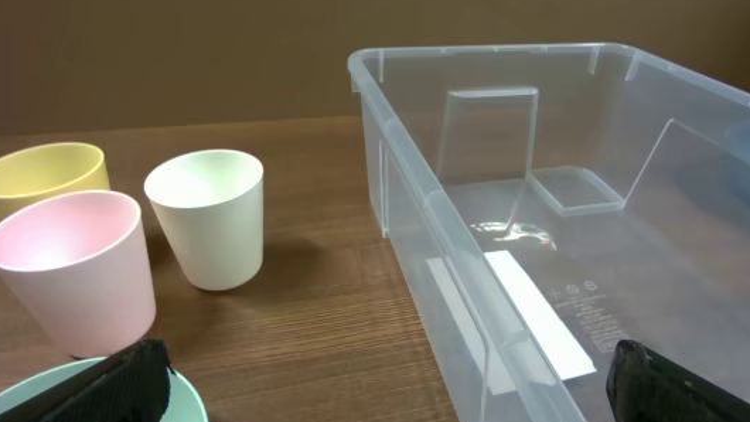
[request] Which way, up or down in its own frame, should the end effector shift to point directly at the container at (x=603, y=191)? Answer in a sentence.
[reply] It's down in the gripper's frame.
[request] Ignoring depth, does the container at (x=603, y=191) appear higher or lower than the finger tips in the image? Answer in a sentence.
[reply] In the image, the container at (x=603, y=191) appears higher than the finger tips.
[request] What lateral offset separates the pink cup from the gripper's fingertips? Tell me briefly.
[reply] Something like 8.0 inches left.
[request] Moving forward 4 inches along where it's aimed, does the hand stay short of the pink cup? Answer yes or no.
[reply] Yes.
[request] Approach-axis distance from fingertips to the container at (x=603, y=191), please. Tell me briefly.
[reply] Approximately 13.7 inches.
